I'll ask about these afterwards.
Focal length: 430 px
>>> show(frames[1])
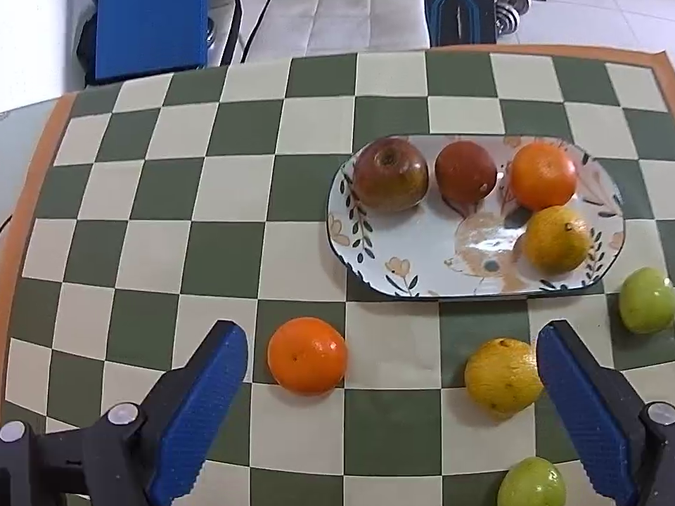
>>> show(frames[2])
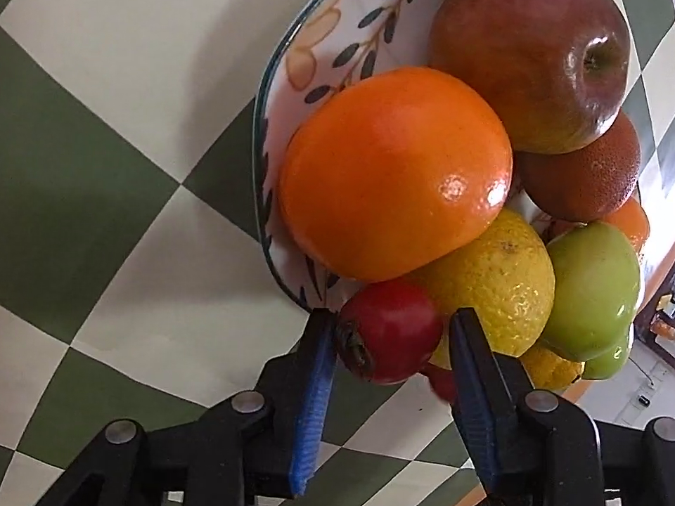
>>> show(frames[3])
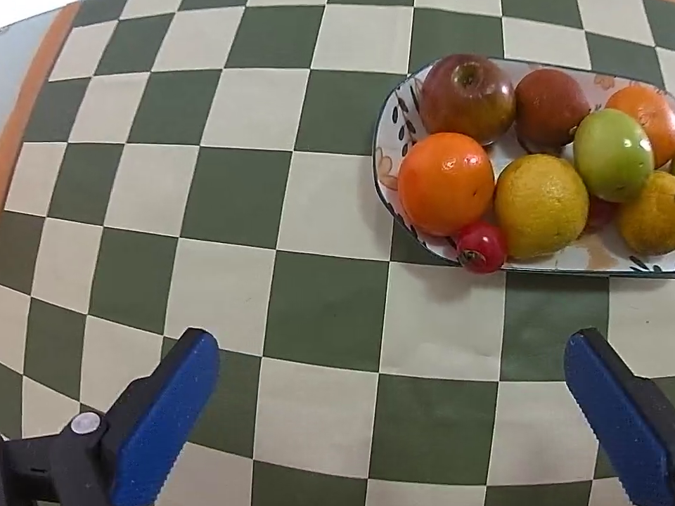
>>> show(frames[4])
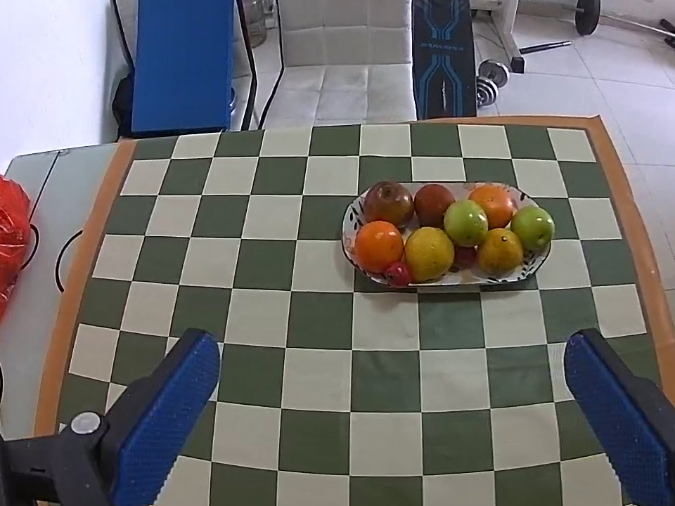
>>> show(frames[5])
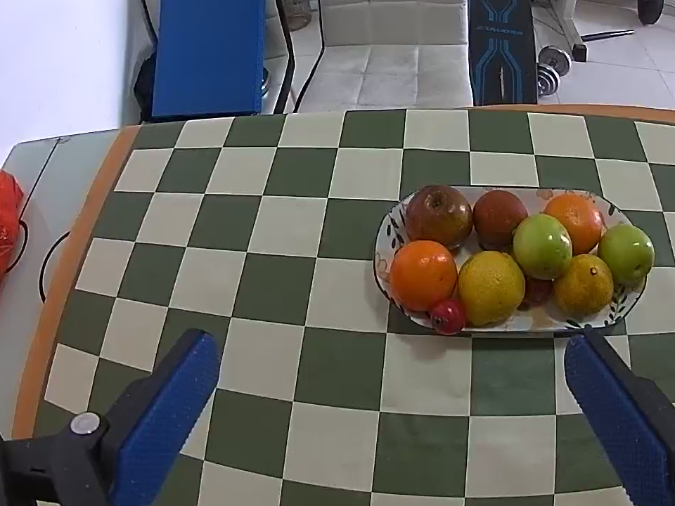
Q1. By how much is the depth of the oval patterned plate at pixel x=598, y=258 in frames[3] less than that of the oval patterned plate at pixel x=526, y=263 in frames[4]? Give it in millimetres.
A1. 270 mm

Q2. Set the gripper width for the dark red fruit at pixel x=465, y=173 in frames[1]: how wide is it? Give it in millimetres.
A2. 53 mm

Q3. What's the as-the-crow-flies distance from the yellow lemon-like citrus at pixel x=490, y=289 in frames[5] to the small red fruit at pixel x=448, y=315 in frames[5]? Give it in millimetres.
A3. 40 mm

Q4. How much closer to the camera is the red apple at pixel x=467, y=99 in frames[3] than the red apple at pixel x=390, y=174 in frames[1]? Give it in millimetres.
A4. 93 mm

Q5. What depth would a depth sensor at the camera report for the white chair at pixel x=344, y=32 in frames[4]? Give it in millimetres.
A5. 1181 mm

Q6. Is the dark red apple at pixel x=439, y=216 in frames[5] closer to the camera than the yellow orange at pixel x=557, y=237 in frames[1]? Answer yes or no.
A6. no

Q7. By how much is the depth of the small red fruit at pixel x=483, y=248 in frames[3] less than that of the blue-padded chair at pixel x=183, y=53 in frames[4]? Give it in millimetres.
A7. 774 mm

